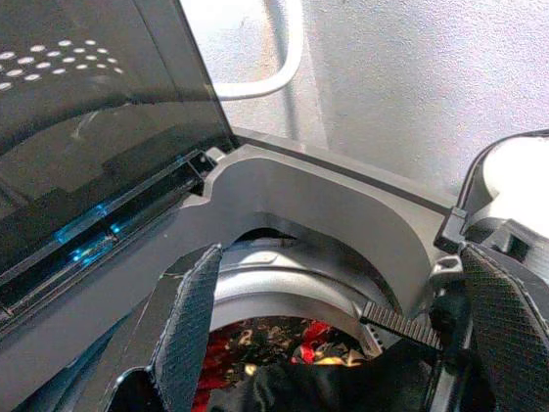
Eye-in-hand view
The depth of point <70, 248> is 33.9 cm.
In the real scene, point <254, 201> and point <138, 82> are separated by 15.8 cm, point to point.
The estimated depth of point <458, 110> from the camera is 60.6 cm.
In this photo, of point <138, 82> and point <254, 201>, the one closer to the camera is point <138, 82>.
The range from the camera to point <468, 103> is 59.2 cm.
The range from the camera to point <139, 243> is 36.6 cm.
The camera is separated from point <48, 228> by 32.9 cm.
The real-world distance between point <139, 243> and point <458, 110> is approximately 51.5 cm.
